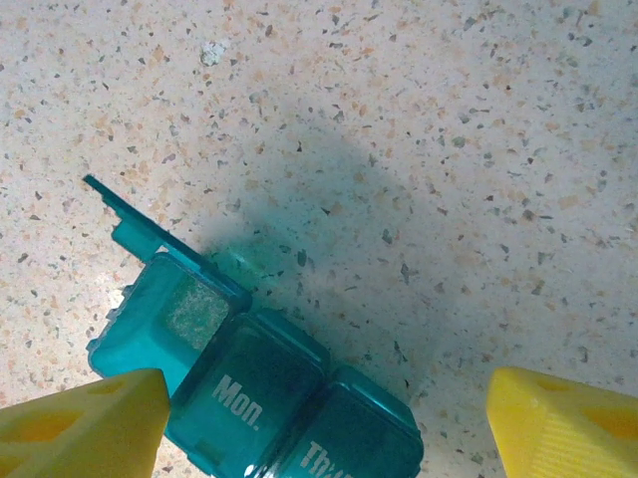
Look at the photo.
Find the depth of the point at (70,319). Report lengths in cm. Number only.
12.9
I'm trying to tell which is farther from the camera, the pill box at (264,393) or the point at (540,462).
pill box at (264,393)
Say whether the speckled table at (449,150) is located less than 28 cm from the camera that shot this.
Yes.
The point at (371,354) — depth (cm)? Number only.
11.6
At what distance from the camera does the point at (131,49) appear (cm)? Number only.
13.0
